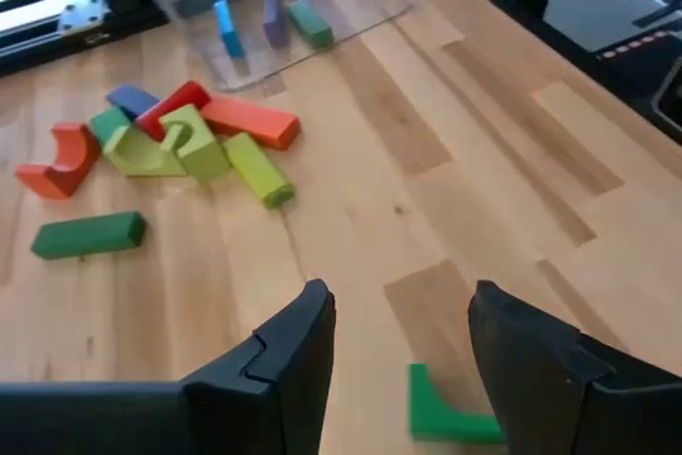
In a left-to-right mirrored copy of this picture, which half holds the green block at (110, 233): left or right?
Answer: right
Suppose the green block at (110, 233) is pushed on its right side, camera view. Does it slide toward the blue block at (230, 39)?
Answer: no
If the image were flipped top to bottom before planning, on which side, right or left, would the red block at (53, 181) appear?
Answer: left
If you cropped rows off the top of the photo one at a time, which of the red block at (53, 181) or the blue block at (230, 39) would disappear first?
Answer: the blue block
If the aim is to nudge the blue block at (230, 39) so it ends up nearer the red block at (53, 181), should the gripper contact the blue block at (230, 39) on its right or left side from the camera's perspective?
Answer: right
